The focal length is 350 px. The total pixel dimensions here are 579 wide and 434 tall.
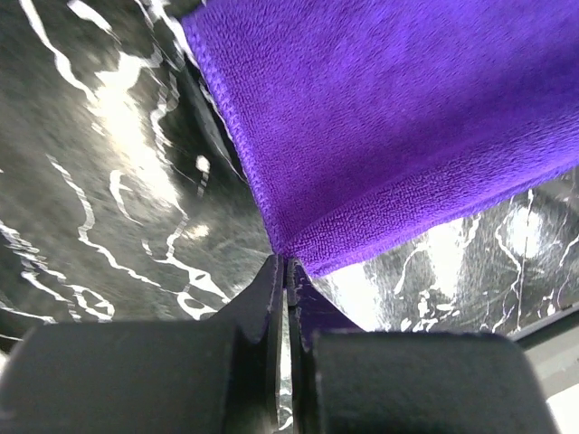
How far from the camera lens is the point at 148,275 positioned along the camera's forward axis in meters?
0.185

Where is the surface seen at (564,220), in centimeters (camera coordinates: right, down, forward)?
(19.7, 0.0, 25.2)

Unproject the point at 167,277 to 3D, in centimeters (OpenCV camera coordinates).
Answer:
(-6.6, 3.0, 18.9)

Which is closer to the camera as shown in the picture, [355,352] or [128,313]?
[355,352]

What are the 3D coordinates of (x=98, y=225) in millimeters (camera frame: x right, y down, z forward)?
(-90, 2, 164)

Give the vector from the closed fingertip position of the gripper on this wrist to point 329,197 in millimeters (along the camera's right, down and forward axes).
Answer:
(19, -29, 6)

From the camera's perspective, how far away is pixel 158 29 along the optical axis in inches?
5.18

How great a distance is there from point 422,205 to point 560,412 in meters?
0.467

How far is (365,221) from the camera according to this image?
0.145 meters

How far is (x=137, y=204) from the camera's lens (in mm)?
164

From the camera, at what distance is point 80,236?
164 millimetres

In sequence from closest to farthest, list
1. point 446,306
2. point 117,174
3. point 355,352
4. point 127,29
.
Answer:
point 355,352 → point 127,29 → point 117,174 → point 446,306

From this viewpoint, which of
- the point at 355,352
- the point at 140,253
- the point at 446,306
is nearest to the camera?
the point at 355,352

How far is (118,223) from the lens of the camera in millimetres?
166

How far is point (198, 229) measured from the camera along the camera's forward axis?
0.179 metres

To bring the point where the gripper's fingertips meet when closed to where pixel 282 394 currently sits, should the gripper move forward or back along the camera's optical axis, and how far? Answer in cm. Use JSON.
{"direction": "back", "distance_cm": 5.7}

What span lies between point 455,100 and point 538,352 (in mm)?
309

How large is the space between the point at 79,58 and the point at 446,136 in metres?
0.153

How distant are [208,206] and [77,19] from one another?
8.9 cm

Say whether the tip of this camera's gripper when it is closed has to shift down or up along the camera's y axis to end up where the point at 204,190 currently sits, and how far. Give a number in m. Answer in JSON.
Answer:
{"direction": "up", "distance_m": 0.034}

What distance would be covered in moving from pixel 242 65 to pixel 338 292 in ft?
0.490

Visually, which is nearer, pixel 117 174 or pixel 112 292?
pixel 117 174

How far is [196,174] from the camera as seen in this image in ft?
0.539

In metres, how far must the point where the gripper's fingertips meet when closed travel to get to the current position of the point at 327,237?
0.021

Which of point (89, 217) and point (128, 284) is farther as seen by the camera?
point (128, 284)

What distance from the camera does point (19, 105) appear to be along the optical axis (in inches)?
5.21

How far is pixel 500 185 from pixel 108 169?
0.167 metres
